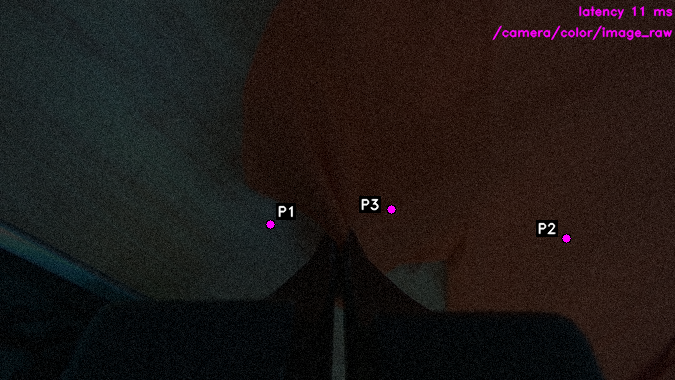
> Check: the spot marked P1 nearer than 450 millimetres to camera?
Yes.
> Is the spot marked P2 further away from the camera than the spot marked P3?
Yes.
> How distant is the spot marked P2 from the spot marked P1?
~219 millimetres.
